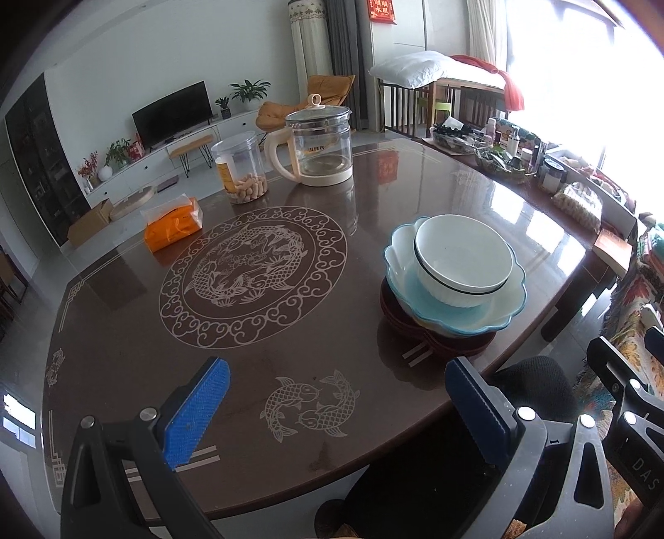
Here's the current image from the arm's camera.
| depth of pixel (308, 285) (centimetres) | 39 |
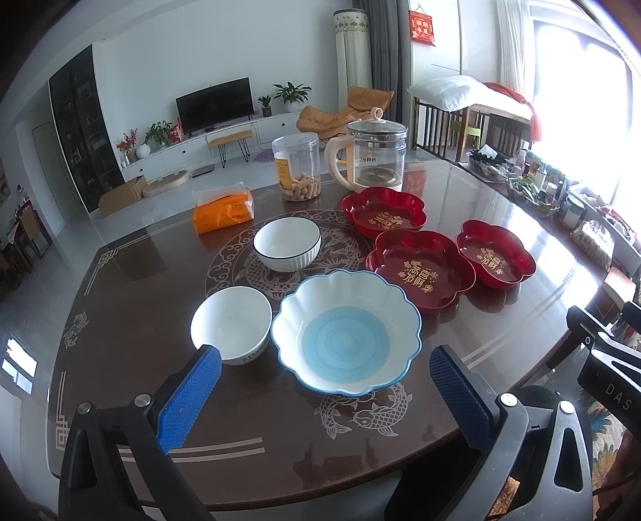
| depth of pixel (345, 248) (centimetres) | 46 |
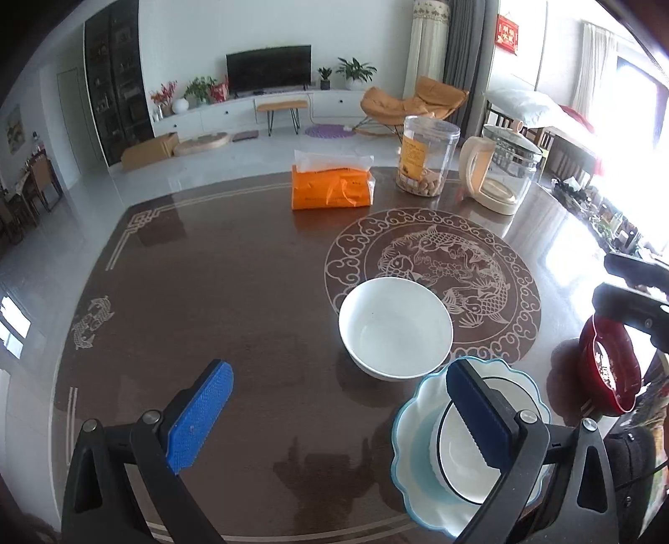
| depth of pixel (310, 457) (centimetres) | 21 |
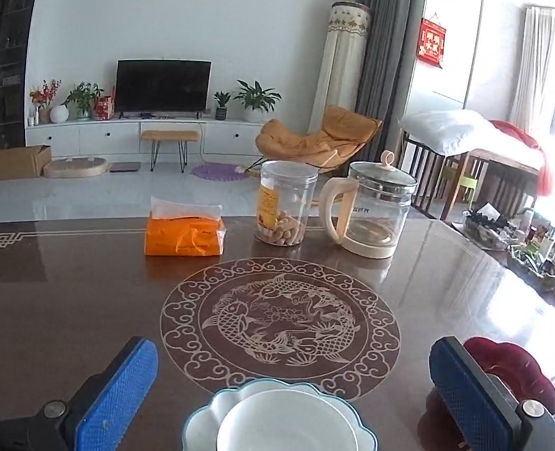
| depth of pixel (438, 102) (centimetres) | 252 |
